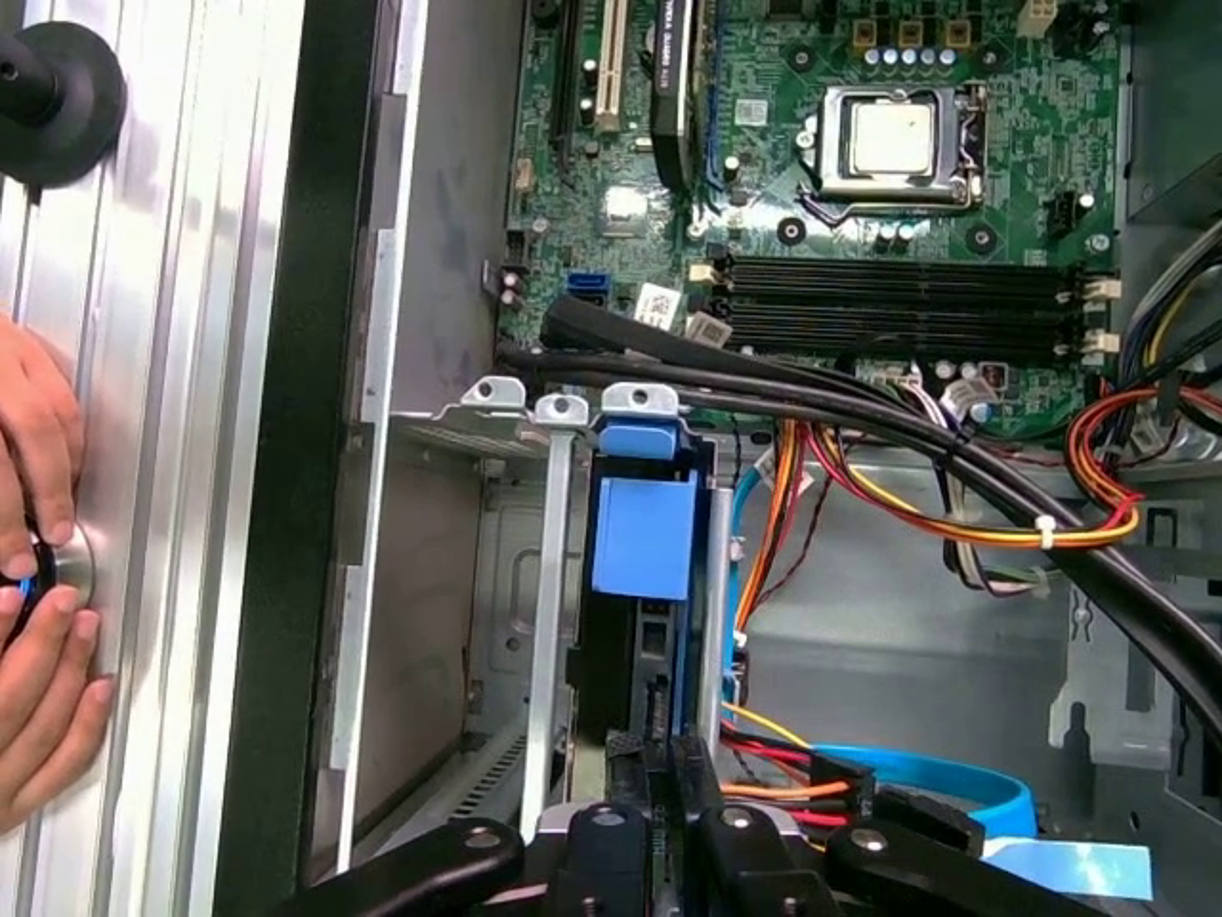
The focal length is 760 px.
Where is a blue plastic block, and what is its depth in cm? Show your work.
Location: (646, 516)
Opposite edges: (639, 596), (649, 481)
Apparent size = sqrt((649 - 639)^2 + (596 - 481)^2) = 115 px
Real size: about 2.6 cm
Depth = focal length * real size / apparent size = 760 * 2.6 / 115 = 17.2 cm
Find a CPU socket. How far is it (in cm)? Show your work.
Location: (902, 148)
Opposite edges: (812, 152), (984, 149)
Apparent size = sqrt((984 - 812)^2 + (152 - 149)^2) = 172 px
Real size: about 6.8 cm
Depth = focal length * real size / apparent size = 760 * 6.8 / 172 = 30.0 cm
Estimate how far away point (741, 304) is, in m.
0.306
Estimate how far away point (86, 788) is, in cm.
35.0
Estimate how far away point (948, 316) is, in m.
0.296
